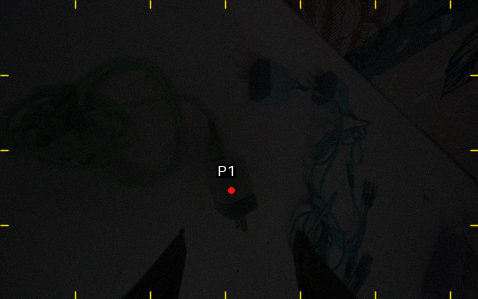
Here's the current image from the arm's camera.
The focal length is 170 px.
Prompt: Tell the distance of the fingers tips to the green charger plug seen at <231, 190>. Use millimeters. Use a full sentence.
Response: Distance from the claw tips to the green charger plug seen at <231, 190> is estimated at 42 millimeters.

